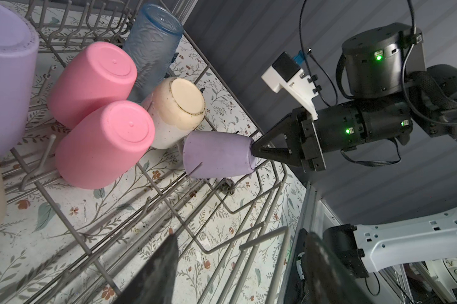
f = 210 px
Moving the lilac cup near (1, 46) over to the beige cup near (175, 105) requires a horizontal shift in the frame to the right.
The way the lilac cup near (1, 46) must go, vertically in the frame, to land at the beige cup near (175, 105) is down.
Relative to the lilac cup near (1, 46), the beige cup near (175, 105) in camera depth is farther.
